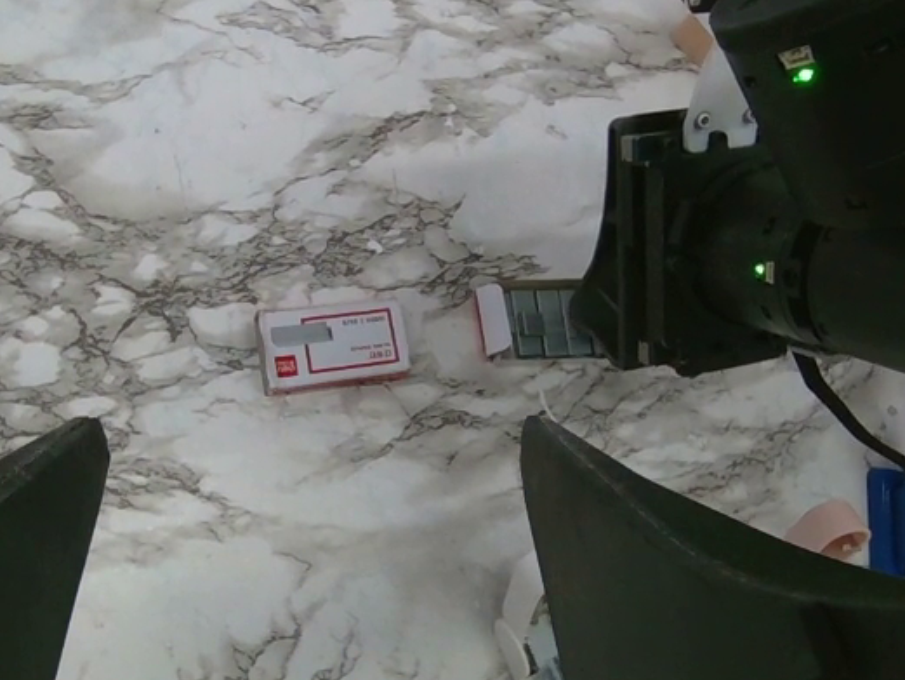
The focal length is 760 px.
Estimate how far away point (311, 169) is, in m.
0.389
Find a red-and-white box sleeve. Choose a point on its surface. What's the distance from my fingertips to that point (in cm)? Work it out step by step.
Where the fingertips would meet: pixel (310, 435), depth ≈ 14.9 cm
Red-and-white box sleeve: pixel (336, 345), depth ≈ 35.0 cm
Ahead = object depth − fingertip depth = 35.0 − 14.9 = 20.1 cm
Right of the fingertips ≈ 0.2 cm
Down from the fingertips ≈ -1.6 cm
Straight-line distance = √(ahead² + right² + down²) = √(20.1² + 0.2² + (-1.6)²) = 20.2 cm
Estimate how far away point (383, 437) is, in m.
0.358
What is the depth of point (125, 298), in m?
0.356
